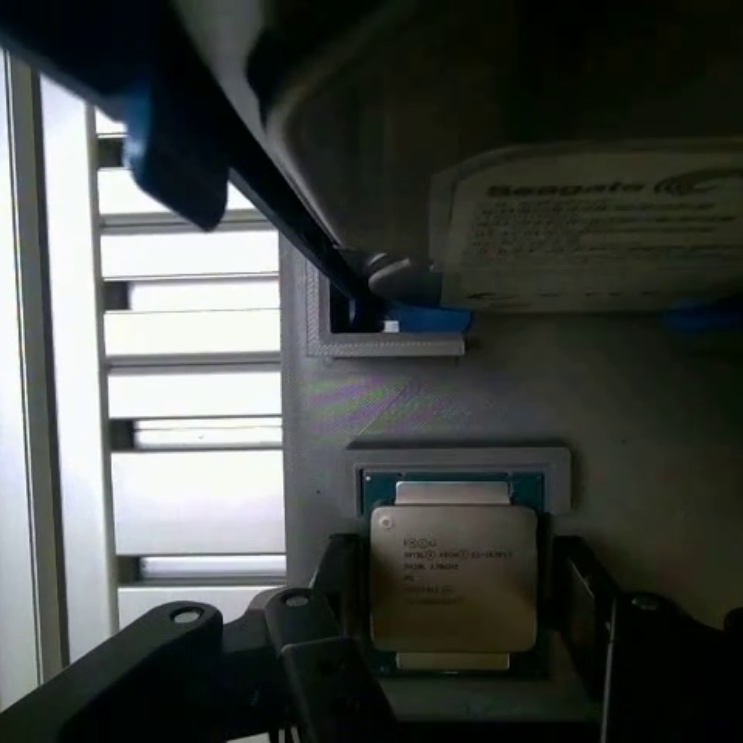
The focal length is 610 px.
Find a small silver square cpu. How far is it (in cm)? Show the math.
Location: (455, 573)
Edges: (370, 578), (536, 578)
Span in the image = 536 - 370 = 166 px
True span ~ 4.0 cm
Distance from the camera = focal length * true span / span in the image = 610 * 4.0 / 166 = 14.7 cm
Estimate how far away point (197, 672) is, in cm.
9.4
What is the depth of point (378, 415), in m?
0.164
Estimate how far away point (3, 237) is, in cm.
17.0
